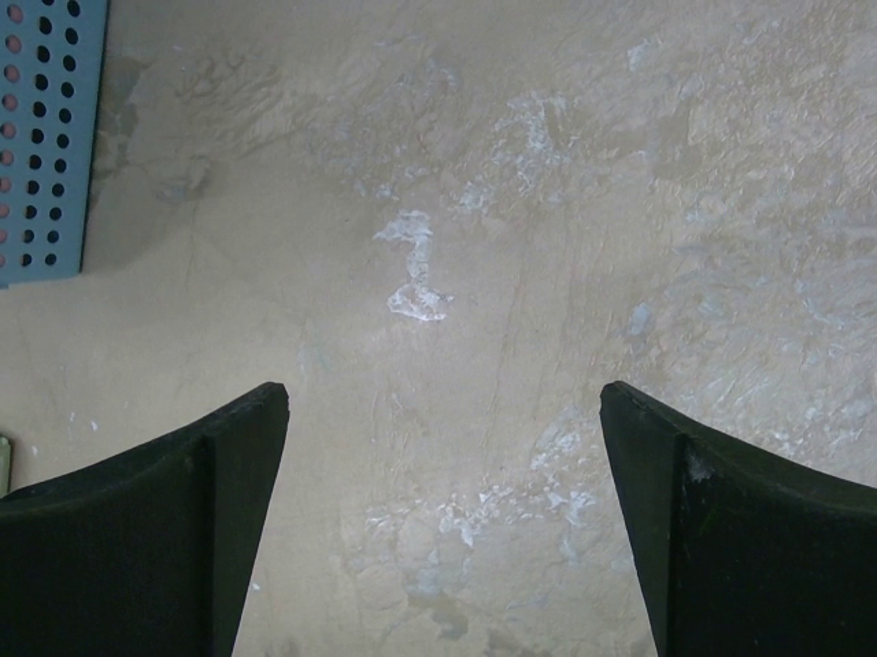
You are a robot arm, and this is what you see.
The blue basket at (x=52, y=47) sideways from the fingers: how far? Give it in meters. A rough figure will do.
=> 0.22 m to the left
